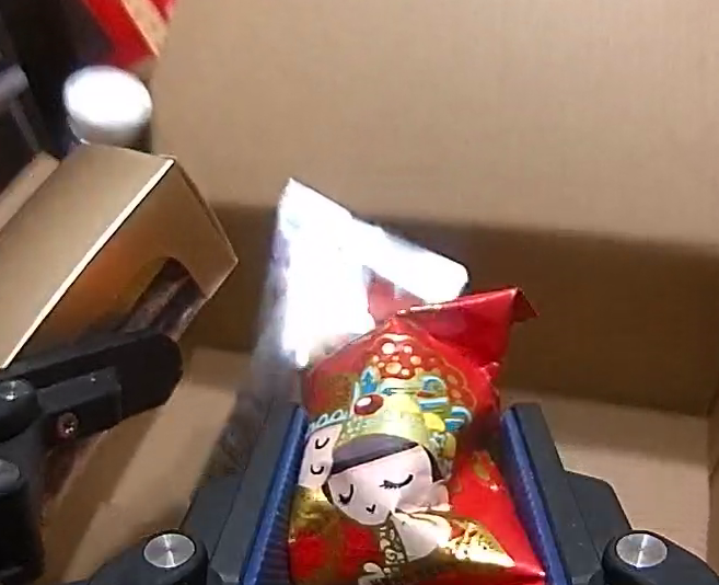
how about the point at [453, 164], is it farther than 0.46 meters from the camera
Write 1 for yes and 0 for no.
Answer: 0
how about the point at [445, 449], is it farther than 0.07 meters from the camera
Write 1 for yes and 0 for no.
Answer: 1
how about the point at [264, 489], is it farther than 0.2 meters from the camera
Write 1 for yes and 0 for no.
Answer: 0
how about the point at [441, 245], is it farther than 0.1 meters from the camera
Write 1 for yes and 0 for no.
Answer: 1
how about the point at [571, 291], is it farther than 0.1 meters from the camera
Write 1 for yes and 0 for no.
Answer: 1
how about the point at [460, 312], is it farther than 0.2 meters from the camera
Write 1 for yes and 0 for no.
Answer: 0
